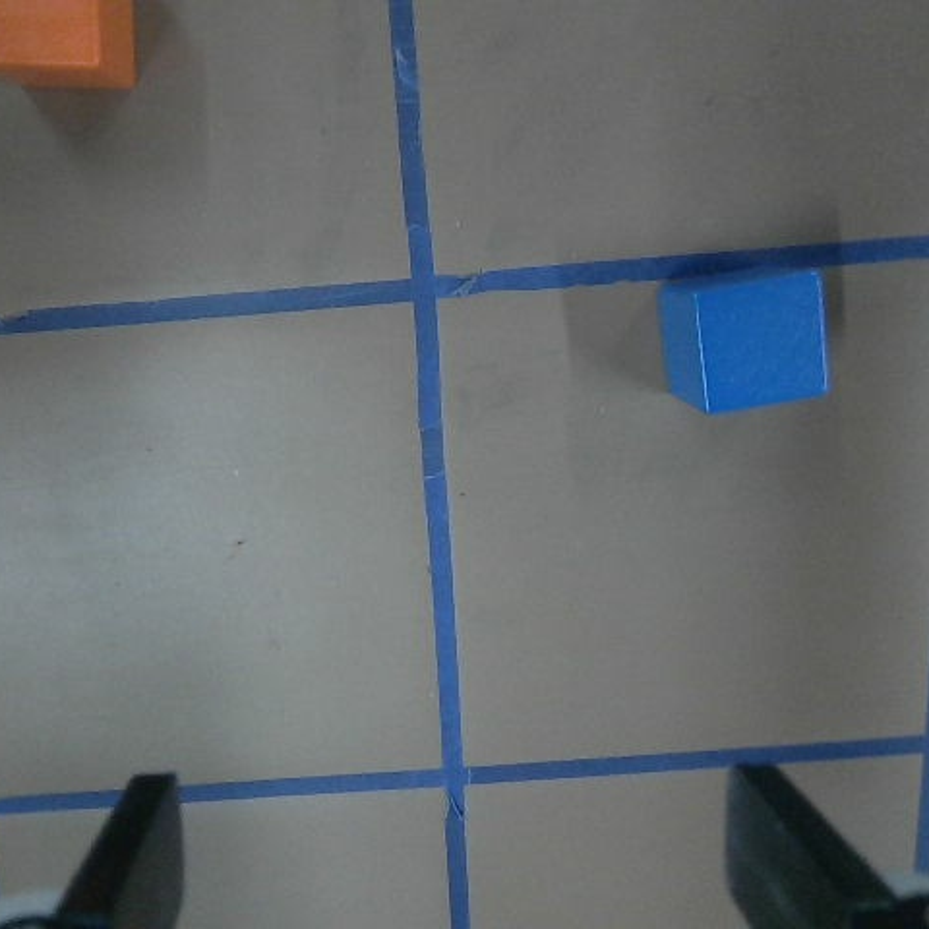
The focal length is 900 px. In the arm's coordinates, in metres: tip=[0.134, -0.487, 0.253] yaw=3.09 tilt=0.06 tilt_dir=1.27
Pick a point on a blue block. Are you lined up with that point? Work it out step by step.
Blue block: at (740, 333)
Where the gripper would land: (416, 498)
Offset right in the image ≈ 0.123 m
Offset up in the image ≈ 0.072 m
Image right, in the arm's axes = (cos(yaw), sin(yaw)) = (cos(3.09), sin(3.09)) = (-0.999, 0.052)
Image up, in the arm's axes = (-sin(yaw), cos(yaw)) = (-0.052, -0.999)
Move = offset right · image right + offset up · image up = 0.123 · (-0.999, 0.052) + 0.072 · (-0.052, -0.999) = (-0.127, -0.066) m
Goal = tip + move = (0.134, -0.487) + (-0.127, -0.066) = (0.007, -0.553) m
Distance to move = √((-0.127)² + (-0.066)²) = 0.143 m
Lined up (within 0.02 m)? 0.143 ≥ 0.02, so no
